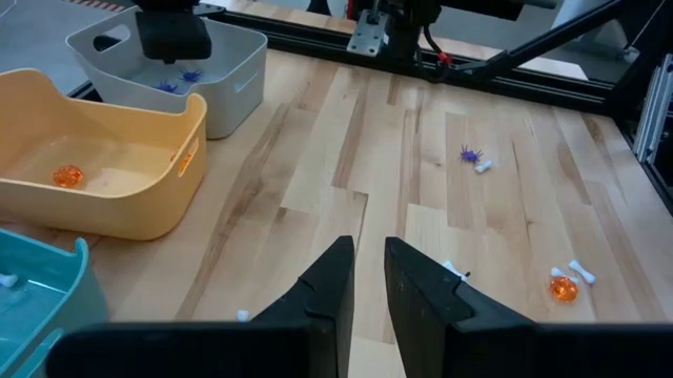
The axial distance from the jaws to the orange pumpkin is 22 cm.
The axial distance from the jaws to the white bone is 19 cm.
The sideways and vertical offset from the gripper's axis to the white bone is 20 cm right and 13 cm down.
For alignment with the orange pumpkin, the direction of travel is left.
